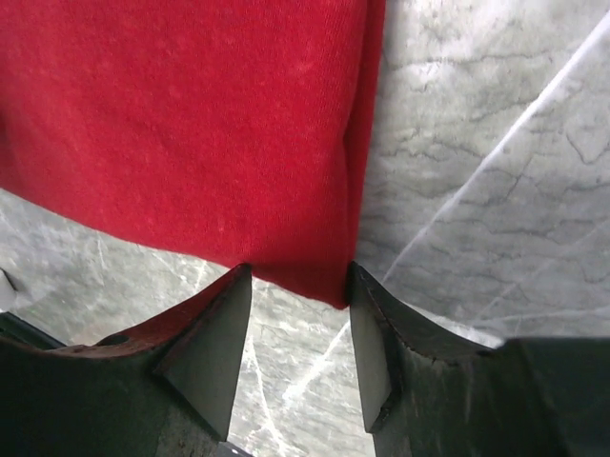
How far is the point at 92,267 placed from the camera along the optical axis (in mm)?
259

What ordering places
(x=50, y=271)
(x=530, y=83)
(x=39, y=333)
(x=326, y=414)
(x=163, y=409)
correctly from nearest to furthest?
1. (x=163, y=409)
2. (x=530, y=83)
3. (x=326, y=414)
4. (x=50, y=271)
5. (x=39, y=333)

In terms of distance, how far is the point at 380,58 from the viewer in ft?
0.348

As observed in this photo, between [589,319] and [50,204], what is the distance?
0.250 metres

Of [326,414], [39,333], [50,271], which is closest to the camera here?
[326,414]

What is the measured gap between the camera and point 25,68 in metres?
0.154

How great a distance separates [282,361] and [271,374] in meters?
0.019

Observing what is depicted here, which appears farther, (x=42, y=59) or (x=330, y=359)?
(x=330, y=359)

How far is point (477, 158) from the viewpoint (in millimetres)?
108

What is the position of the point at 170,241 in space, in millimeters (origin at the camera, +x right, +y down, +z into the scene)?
(-64, 7, 167)

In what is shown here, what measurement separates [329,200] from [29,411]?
0.097m

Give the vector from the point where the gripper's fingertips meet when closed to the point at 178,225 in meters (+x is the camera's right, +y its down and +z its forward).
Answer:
(-0.052, -0.019, 0.010)

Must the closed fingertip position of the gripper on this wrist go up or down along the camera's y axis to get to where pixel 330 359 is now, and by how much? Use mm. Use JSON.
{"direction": "down", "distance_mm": 48}

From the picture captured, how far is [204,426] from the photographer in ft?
0.287

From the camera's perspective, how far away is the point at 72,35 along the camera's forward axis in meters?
0.135

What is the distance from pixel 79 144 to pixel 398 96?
138mm

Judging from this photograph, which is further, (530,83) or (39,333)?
(39,333)

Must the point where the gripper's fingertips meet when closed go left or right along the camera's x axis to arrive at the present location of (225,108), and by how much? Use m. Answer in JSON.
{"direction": "left", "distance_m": 0.024}

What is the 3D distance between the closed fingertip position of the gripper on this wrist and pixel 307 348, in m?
0.060

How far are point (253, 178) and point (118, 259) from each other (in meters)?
0.150

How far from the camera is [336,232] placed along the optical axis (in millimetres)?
130

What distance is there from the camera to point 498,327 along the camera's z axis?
132 mm

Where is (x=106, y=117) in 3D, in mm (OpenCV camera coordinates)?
(-83, -44, 149)

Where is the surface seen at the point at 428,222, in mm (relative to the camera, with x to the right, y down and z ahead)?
(39, -1, 125)

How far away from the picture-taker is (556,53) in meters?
0.088

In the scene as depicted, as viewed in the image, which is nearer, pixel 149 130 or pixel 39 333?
pixel 149 130

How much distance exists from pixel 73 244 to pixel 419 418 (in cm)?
26.7
